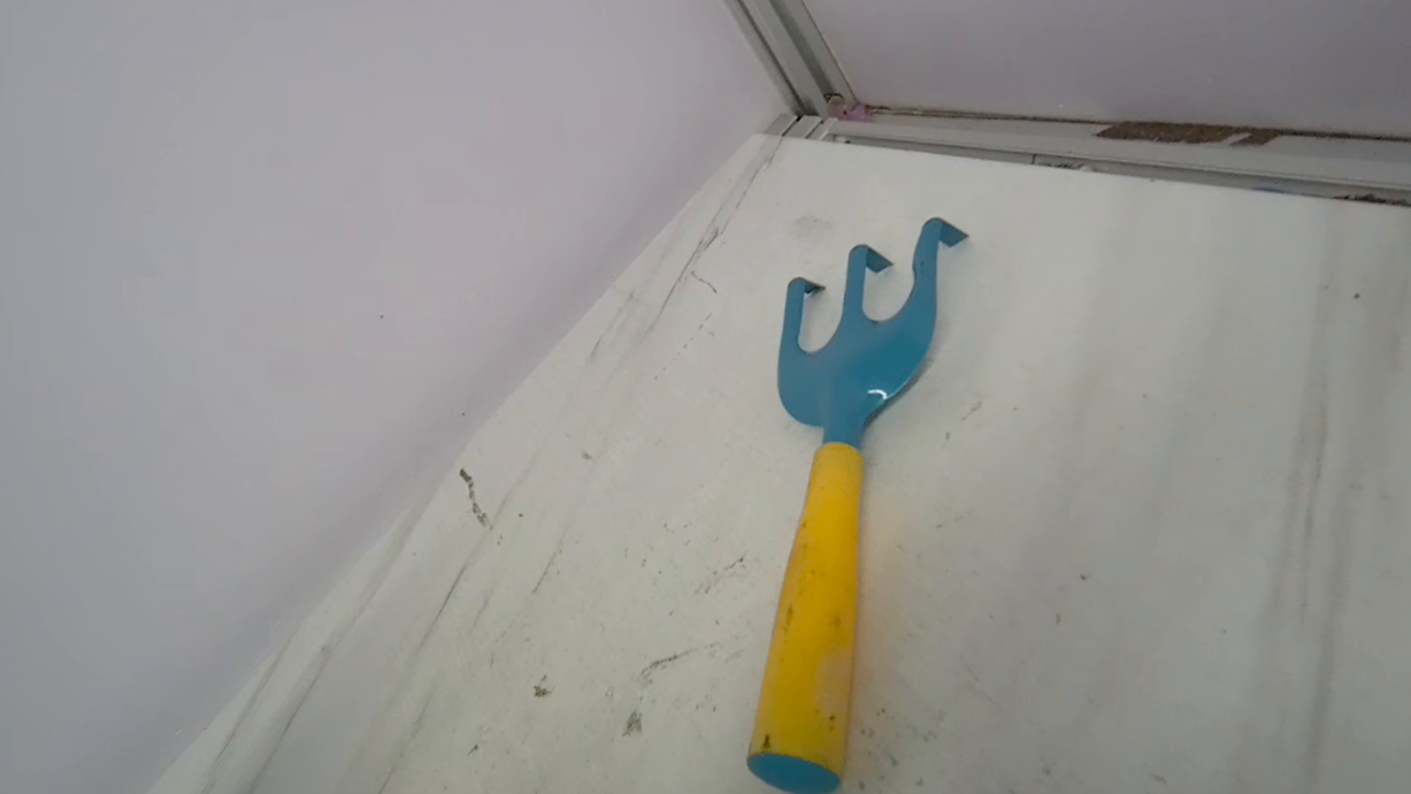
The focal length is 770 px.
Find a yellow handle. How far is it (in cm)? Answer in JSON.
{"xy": [798, 743], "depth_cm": 20.1}
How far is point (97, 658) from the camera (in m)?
0.473
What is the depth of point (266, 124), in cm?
42.3
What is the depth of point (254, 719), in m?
0.449
